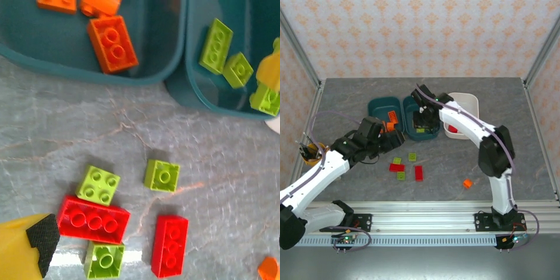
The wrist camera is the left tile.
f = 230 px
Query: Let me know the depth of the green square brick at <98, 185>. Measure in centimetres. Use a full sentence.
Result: The range from the camera to the green square brick at <98, 185> is 21.9 centimetres.
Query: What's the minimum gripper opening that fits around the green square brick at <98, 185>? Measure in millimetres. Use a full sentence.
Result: Measured across, the green square brick at <98, 185> comes to 32 millimetres.
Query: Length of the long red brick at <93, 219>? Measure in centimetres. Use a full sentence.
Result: The longest side of the long red brick at <93, 219> is approximately 6.6 centimetres.
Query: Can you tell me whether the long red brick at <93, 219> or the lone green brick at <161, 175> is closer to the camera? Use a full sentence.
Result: Looking at the long red brick at <93, 219> and the lone green brick at <161, 175>, what sits nearer the lens is the long red brick.
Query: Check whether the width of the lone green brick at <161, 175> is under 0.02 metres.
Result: No.
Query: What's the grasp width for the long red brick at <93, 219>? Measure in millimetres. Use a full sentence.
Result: To grasp the long red brick at <93, 219>, the gripper must open about 34 millimetres.
